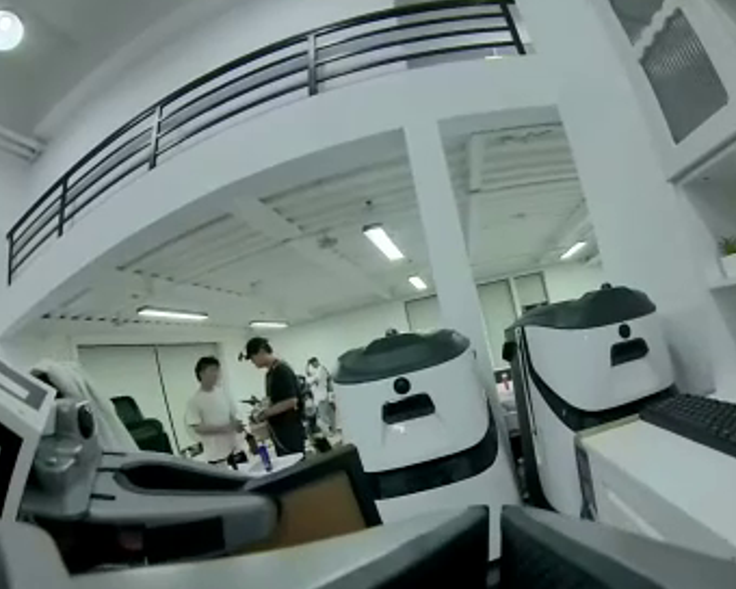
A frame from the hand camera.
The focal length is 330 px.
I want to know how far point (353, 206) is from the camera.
354.1 centimeters
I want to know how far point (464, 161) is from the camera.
284.6 centimeters
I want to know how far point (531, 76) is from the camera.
186.1 centimeters
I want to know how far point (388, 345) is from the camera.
108.8 centimeters
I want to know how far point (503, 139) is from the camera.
256.1 centimeters
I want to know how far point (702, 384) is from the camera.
74.8 centimeters
